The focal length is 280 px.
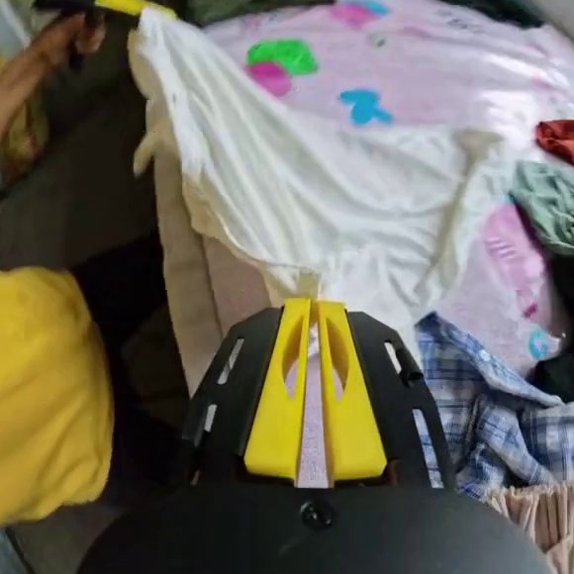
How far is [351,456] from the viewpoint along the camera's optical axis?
0.058 m

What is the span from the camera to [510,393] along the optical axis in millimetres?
227

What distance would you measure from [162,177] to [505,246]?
47.4 centimetres

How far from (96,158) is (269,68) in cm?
149.6

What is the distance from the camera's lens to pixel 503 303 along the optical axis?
0.284m

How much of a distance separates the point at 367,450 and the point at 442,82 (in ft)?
1.982

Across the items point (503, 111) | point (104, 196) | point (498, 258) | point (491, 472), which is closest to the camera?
point (491, 472)

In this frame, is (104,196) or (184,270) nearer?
(184,270)

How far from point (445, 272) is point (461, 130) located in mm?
273

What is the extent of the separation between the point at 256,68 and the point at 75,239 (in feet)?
4.364

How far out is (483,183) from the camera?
0.317 m

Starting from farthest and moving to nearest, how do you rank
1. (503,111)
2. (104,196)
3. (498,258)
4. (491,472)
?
(104,196)
(503,111)
(498,258)
(491,472)

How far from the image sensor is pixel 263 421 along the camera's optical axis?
0.068 m

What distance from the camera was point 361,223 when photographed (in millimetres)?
307

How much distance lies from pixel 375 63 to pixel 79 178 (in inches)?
65.53

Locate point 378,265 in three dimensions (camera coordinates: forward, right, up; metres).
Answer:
(0.294, 0.100, 0.024)

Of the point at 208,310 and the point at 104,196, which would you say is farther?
the point at 104,196

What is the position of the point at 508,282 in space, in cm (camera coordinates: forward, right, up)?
(29.1, 28.7, 0.9)

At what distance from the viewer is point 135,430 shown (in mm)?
418

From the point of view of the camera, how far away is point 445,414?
0.251 metres

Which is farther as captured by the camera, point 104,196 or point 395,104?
point 104,196

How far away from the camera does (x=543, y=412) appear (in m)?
0.194

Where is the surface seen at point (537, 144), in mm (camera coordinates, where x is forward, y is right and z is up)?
(357, 474, 283)
